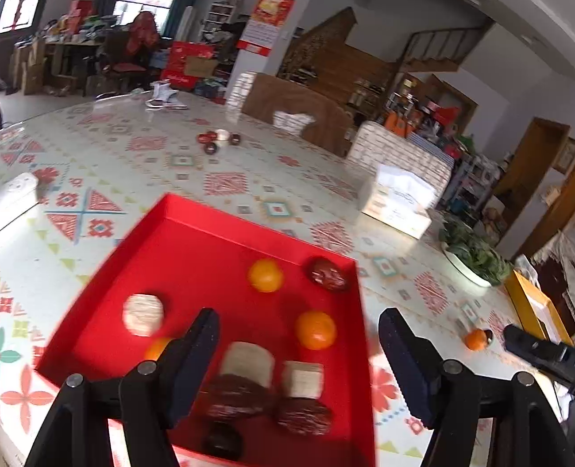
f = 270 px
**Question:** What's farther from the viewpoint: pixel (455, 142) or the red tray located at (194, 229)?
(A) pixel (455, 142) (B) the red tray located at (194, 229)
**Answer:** (A) pixel (455, 142)

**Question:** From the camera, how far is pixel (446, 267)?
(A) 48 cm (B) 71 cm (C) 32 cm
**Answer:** (A) 48 cm

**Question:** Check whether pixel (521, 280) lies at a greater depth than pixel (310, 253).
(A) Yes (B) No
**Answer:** (A) Yes

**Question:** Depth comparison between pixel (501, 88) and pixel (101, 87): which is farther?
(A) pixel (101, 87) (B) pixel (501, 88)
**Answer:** (B) pixel (501, 88)

